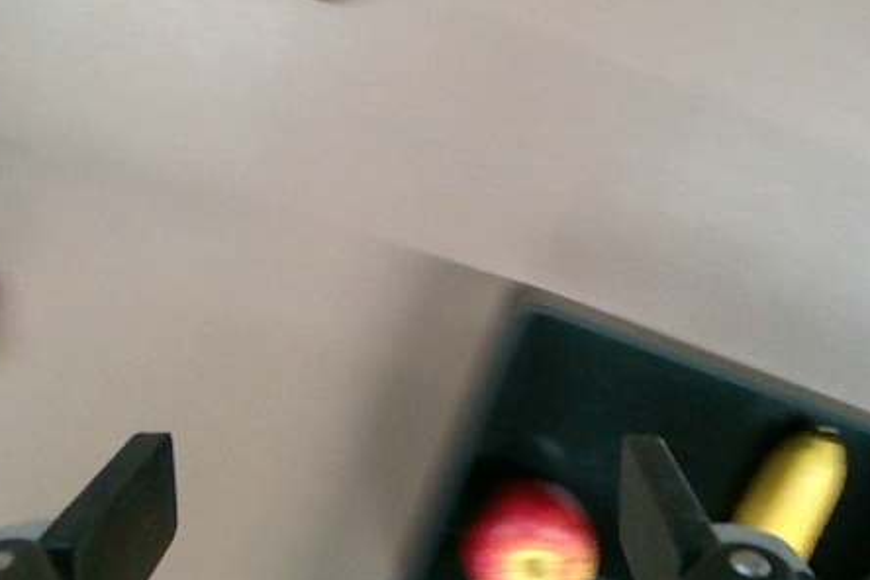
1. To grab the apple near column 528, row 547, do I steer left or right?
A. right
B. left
A. right
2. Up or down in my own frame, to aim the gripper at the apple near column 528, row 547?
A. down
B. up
A. down
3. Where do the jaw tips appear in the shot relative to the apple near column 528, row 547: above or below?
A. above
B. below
A. above
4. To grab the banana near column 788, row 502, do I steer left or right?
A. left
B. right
B. right
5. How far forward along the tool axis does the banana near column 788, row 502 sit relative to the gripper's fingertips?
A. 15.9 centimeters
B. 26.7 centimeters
B. 26.7 centimeters
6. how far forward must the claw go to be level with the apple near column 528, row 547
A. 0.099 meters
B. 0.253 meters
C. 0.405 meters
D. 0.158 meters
B. 0.253 meters
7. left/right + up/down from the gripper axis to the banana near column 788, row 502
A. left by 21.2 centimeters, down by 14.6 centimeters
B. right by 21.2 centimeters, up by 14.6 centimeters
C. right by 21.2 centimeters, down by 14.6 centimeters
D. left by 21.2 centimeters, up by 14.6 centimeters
C. right by 21.2 centimeters, down by 14.6 centimeters
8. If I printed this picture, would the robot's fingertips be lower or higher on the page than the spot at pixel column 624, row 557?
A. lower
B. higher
B. higher
